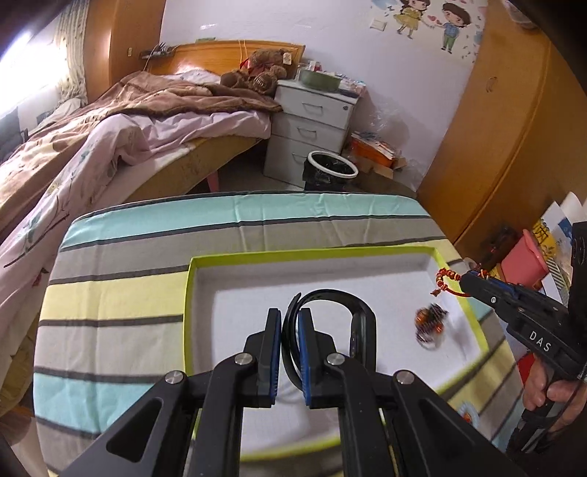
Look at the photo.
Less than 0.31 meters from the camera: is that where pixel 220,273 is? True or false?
true
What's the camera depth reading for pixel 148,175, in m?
~0.509 meters
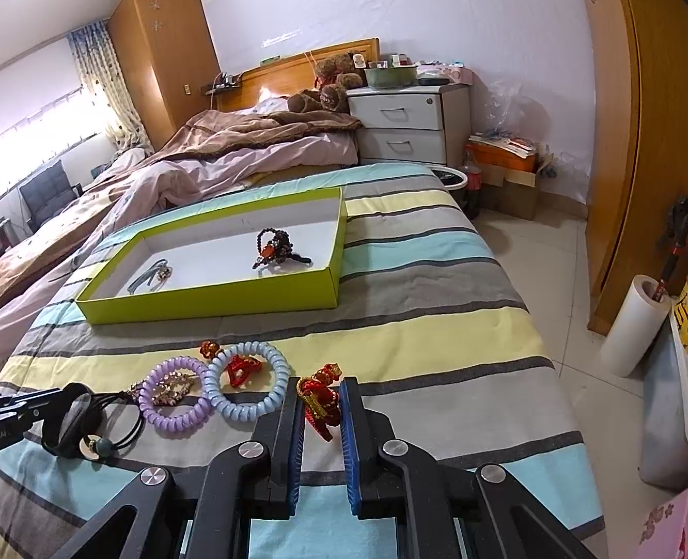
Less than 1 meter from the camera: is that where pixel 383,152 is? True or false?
false
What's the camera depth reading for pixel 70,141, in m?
~1.848 meters
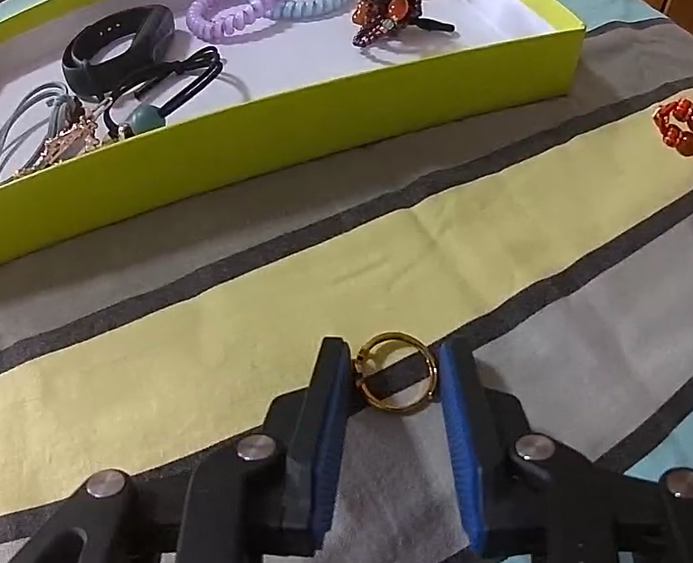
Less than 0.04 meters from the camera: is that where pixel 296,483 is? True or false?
false
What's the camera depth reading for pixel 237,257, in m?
~0.150 meters
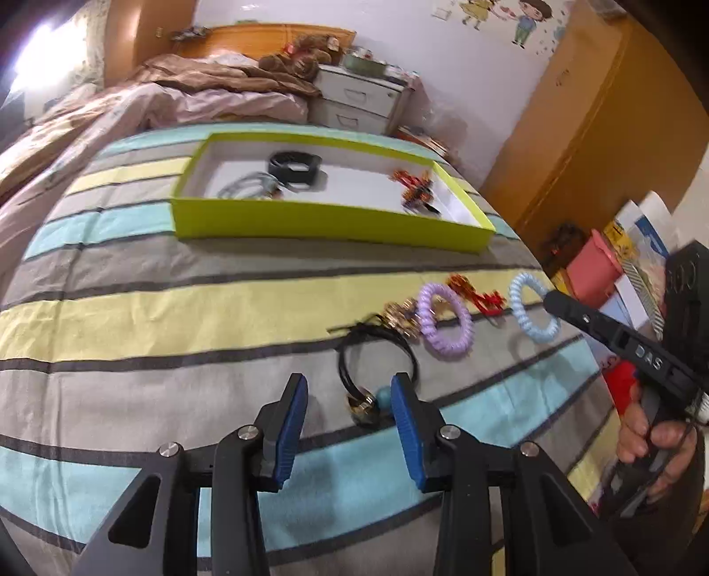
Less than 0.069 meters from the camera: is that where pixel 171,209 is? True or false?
false
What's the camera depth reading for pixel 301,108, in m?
~0.915 meters
